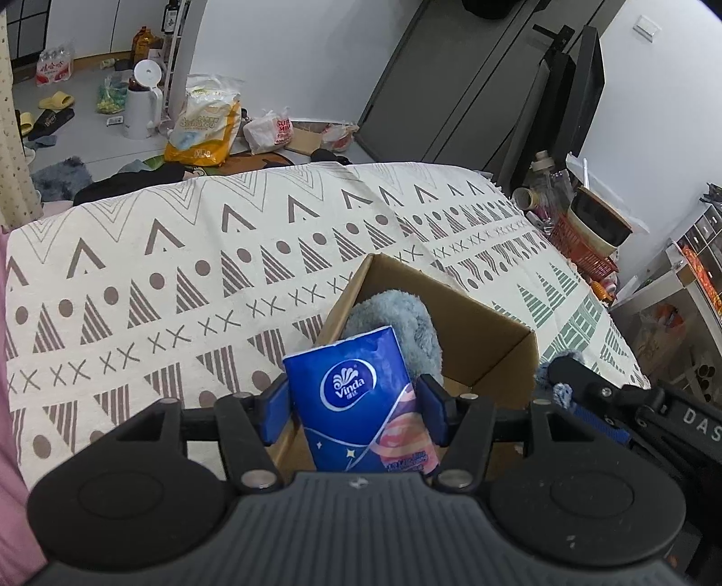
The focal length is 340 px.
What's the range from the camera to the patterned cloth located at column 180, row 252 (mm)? Somewhere near 284 millimeters.
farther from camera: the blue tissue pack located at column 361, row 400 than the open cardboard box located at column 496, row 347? No
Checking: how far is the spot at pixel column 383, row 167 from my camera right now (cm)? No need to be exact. It's about 53 centimeters away.
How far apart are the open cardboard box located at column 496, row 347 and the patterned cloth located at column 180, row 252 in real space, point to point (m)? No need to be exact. approx 0.30 meters
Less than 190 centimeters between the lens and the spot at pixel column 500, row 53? Yes
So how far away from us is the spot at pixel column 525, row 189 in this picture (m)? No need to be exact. About 0.77 meters.
